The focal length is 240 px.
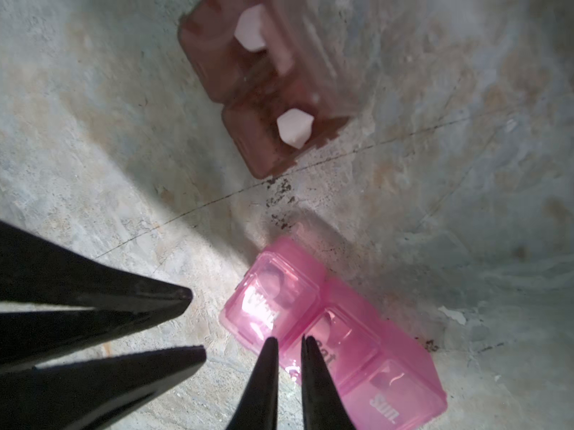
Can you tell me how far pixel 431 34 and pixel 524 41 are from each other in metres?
0.03

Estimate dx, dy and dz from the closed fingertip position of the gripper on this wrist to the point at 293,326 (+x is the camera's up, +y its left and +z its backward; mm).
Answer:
(8, -4, -2)

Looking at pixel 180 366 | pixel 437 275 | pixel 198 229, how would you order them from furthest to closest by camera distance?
1. pixel 198 229
2. pixel 437 275
3. pixel 180 366

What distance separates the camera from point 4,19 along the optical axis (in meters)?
0.12

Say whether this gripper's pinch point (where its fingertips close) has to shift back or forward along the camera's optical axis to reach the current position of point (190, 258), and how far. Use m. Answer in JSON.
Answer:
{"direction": "forward", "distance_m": 0.035}

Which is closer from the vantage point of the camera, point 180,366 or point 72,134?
point 180,366

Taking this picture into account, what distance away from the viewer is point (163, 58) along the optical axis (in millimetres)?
106

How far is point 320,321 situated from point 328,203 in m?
0.04

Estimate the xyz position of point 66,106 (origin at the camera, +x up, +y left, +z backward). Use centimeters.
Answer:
(5.4, 11.9, -12.7)

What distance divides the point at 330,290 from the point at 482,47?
0.304 feet

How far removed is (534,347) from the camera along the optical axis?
0.10m

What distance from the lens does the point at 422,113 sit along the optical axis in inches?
3.41

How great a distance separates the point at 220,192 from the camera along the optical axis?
0.12 meters

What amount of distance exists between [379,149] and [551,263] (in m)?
0.07

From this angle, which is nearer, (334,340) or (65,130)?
(334,340)

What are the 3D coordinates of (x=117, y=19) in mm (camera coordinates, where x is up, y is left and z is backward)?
(83, 77, -107)

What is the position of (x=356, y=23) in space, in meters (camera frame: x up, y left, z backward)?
(0.062, -0.024, -0.085)

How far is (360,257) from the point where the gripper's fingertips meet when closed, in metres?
0.05

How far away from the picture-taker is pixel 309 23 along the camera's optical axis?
0.289ft

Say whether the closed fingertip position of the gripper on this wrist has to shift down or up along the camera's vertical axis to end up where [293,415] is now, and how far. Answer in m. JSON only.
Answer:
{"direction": "down", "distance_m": 0.057}

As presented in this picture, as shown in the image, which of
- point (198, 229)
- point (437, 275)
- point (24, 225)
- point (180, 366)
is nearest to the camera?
point (180, 366)

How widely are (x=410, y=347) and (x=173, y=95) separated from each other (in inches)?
5.77

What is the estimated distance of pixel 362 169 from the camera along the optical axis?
9.6 cm

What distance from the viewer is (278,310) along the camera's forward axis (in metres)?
0.10

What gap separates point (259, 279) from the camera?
0.10 m

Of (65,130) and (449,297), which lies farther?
(65,130)

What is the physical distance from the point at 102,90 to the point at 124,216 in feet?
0.20
